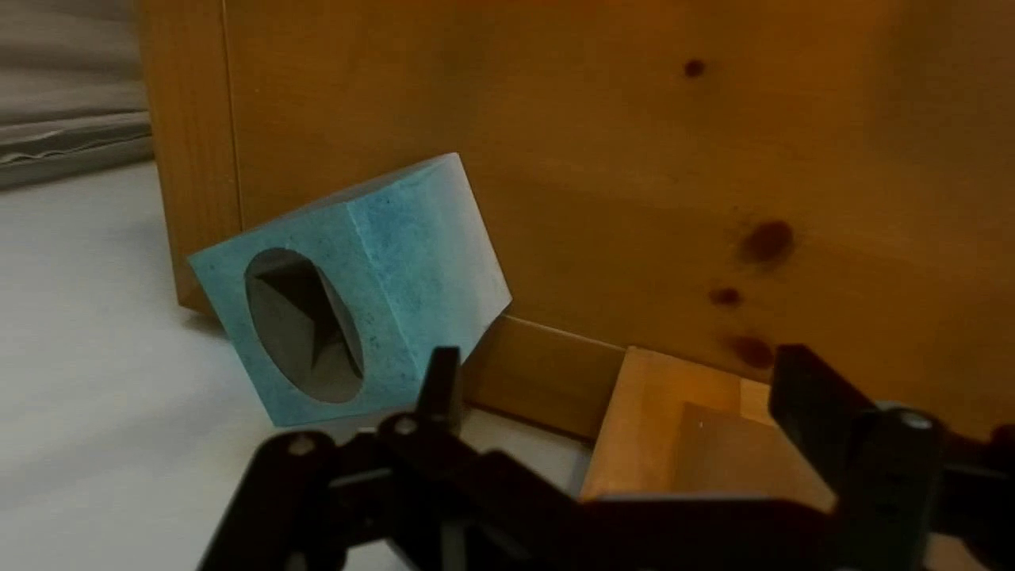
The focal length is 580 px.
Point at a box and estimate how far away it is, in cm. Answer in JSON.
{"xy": [376, 274], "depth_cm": 27.6}
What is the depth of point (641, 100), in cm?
32.8
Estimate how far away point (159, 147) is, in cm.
45.8
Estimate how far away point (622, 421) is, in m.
0.32
